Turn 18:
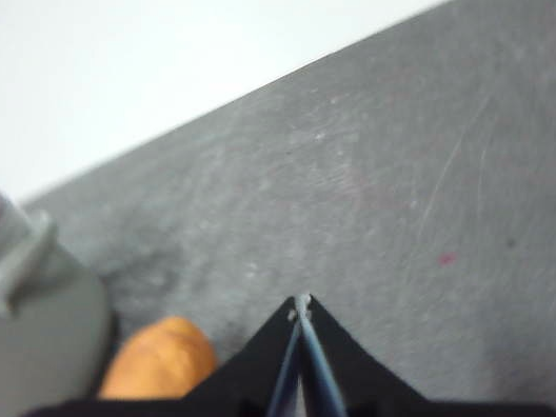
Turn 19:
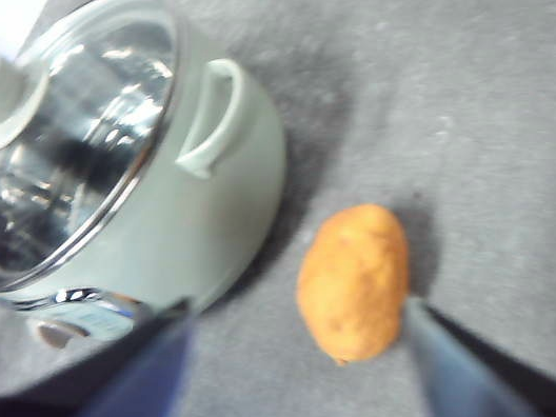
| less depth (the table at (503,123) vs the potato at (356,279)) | the potato |
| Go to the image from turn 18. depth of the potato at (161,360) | 26.6 cm |
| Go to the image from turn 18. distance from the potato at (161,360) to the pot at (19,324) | 10.8 cm |
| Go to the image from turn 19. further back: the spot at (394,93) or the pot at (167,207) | the spot at (394,93) |
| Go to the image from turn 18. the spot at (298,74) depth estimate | 73.6 cm |
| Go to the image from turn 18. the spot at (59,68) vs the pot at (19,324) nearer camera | the pot at (19,324) |
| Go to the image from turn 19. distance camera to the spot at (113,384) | 8.9 cm |
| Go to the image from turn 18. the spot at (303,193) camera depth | 44.0 cm |
